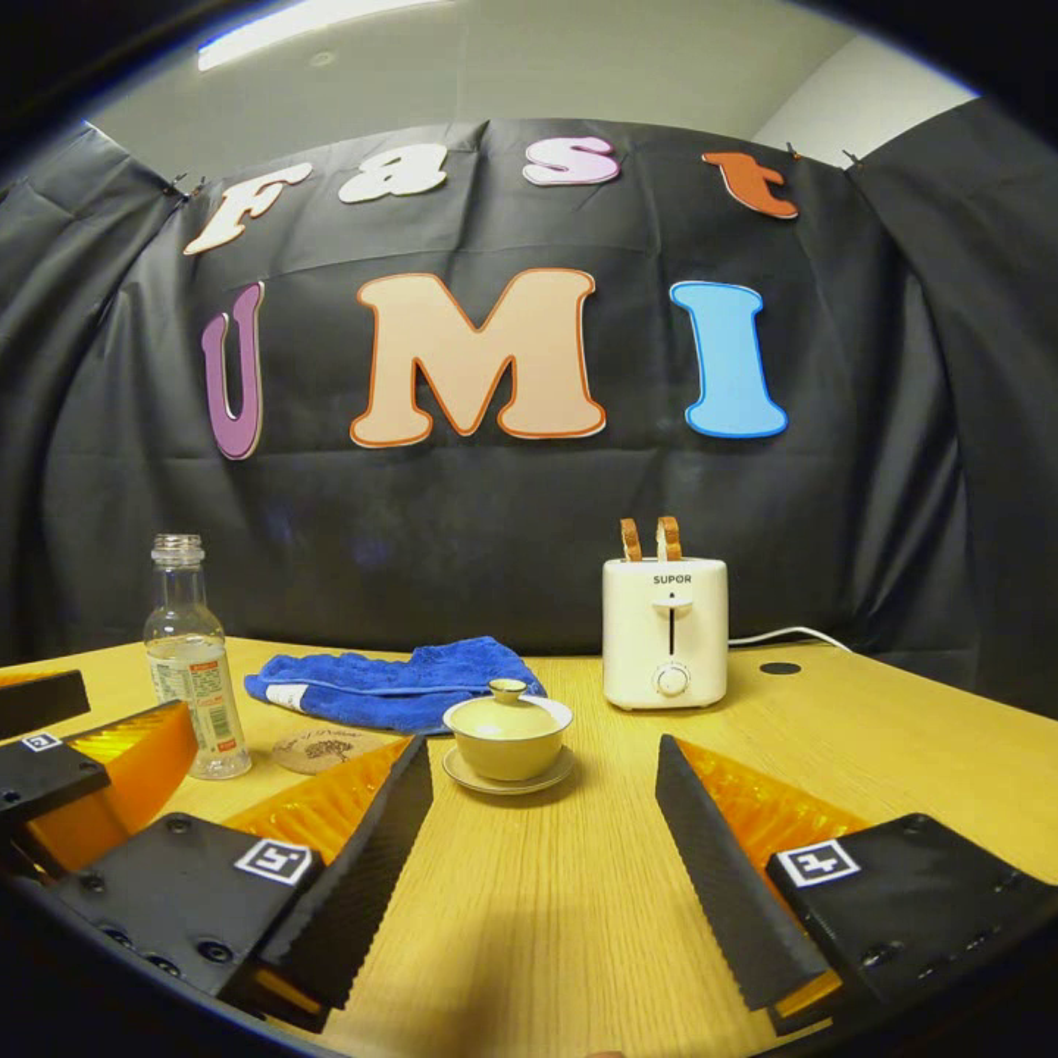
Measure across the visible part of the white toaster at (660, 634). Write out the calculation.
Real span ≈ 12.7 cm
Edges: (603, 634), (726, 634)
Span in pixels = 726 − 603 = 123 px
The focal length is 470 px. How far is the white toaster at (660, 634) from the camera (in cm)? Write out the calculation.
Depth = focal length × real span / span in pixels = 470 × 12.7 / 123 = 48.5 cm
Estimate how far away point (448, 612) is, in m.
0.71
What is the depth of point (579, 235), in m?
0.66
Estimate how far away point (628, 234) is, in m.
0.66
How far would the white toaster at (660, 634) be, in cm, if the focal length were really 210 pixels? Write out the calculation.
Depth = focal length × real span / span in pixels = 210 × 12.7 / 123 = 21.7 cm
